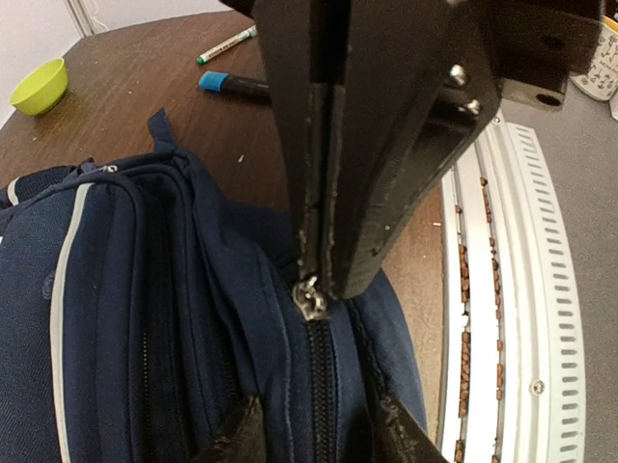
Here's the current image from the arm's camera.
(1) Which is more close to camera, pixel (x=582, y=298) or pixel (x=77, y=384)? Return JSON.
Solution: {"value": "pixel (x=77, y=384)"}
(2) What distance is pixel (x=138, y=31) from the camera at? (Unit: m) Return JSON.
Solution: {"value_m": 0.466}
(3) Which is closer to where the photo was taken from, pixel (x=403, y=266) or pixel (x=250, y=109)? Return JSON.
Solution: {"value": "pixel (x=403, y=266)"}
